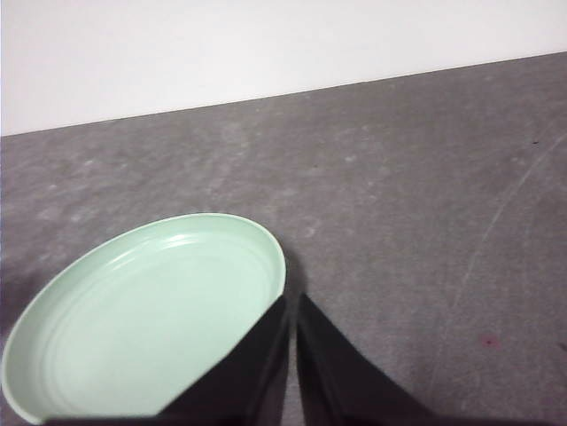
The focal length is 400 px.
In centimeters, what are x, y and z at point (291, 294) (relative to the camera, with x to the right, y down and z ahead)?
(0.1, 6.1, 29.8)

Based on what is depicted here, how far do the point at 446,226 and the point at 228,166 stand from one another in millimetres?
285

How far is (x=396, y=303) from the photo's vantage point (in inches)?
10.63

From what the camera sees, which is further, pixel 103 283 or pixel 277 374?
pixel 103 283

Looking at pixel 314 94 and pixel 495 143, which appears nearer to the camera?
pixel 495 143

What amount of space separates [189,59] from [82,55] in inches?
7.81

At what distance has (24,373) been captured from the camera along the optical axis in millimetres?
258

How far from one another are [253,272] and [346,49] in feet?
1.522

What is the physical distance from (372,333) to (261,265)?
103 millimetres

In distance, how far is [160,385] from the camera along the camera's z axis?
9.86 inches

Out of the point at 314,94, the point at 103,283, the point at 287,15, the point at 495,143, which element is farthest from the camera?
the point at 314,94

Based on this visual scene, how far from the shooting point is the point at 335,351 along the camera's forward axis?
0.086m

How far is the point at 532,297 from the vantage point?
25.1cm

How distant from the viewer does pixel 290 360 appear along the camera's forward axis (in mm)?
249

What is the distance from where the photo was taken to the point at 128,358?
0.275m

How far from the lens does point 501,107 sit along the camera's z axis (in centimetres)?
48.8

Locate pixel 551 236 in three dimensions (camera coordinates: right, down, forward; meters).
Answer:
(0.189, 0.018, 0.292)

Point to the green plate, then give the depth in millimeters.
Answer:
[146, 315], 308 millimeters
